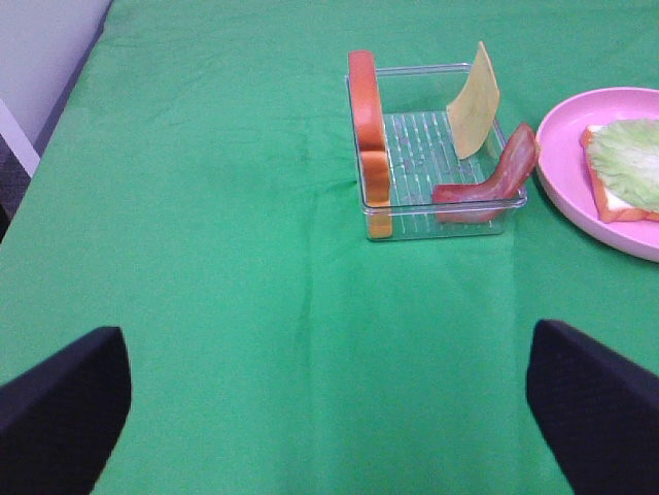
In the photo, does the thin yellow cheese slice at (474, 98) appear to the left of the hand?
No.

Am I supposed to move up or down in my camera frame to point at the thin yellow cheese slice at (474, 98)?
Up.

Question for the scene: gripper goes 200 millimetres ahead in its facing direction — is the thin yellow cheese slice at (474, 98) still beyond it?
Yes.

